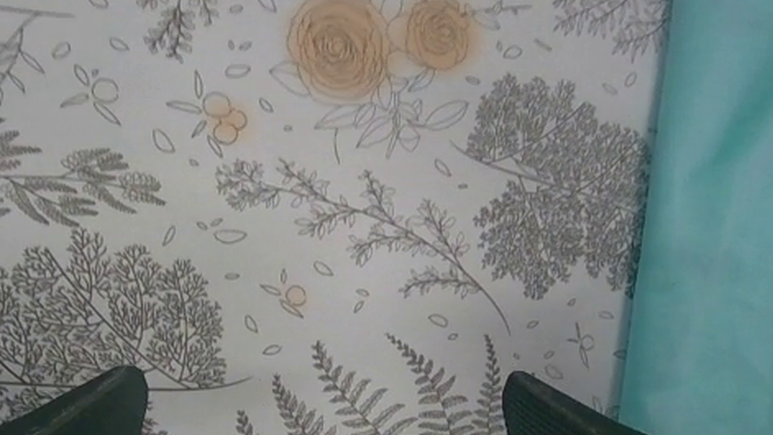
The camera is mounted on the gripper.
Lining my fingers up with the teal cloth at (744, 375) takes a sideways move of 19.8cm right.
